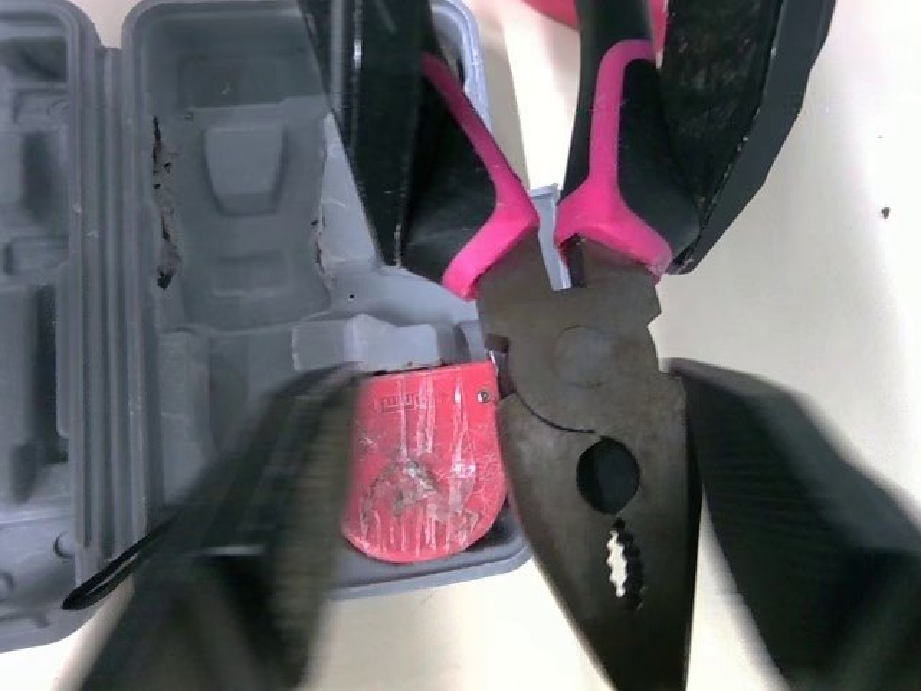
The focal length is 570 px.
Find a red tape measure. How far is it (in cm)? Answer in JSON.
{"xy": [422, 459], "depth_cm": 18.2}
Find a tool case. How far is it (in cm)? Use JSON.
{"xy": [216, 216], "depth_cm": 19.1}
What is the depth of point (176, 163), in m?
0.185
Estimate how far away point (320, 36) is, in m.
0.066
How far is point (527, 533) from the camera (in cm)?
7.9
